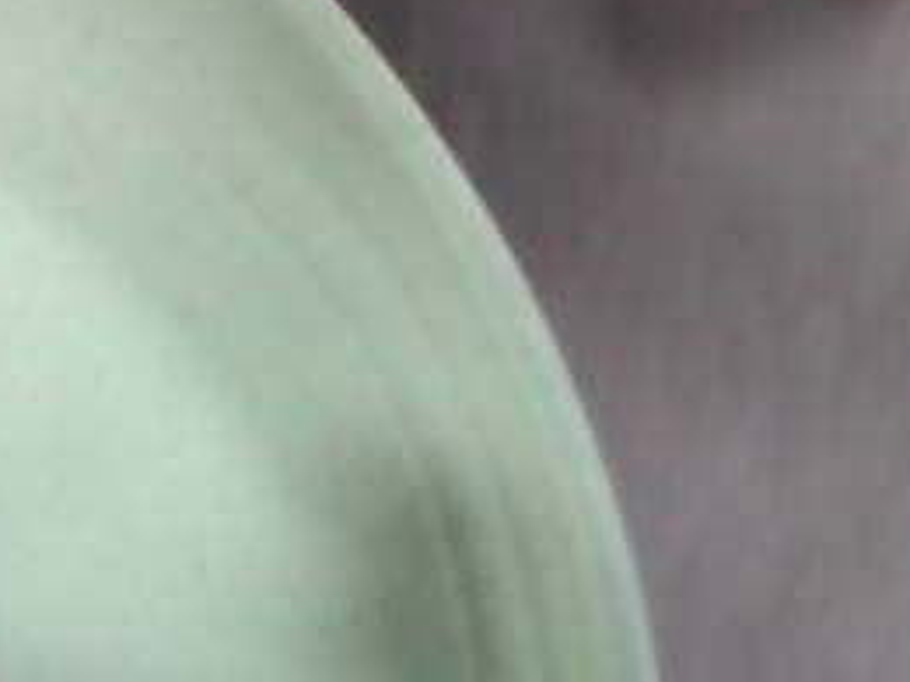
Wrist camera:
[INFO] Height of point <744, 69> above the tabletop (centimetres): 0.0
